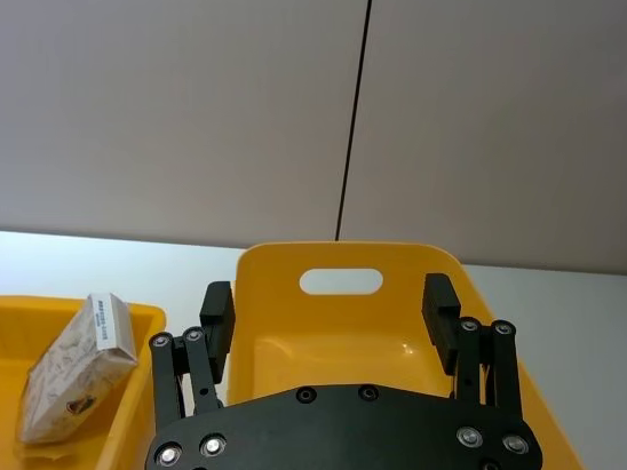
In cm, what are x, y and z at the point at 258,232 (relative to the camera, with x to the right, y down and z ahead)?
(-7.2, -0.3, 58.6)

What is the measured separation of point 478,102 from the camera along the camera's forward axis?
1.577 feet

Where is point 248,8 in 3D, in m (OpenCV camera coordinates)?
(-0.063, -0.219, 0.427)

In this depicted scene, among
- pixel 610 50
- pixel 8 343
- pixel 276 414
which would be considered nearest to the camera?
pixel 276 414

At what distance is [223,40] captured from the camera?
1.457ft

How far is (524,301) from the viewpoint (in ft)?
1.856

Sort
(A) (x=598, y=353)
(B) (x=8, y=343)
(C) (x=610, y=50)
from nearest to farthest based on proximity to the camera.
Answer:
1. (B) (x=8, y=343)
2. (C) (x=610, y=50)
3. (A) (x=598, y=353)

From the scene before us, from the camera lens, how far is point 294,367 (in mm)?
441

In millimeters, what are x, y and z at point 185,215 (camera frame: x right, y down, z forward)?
(-162, -25, 568)

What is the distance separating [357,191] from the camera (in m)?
0.551

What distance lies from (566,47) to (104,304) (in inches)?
19.31

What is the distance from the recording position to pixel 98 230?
576 millimetres

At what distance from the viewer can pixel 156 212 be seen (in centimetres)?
56.3

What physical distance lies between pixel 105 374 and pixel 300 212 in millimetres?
307

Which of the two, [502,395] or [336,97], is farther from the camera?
[336,97]

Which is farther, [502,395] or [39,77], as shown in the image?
[39,77]

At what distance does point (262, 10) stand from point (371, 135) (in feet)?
0.570

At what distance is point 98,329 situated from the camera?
328 mm

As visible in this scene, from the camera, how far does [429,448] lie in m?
0.101

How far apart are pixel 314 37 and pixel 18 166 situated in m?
0.375

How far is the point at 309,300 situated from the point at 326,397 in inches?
12.88

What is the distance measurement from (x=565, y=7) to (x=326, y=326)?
38.7cm

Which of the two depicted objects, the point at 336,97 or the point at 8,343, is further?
the point at 336,97
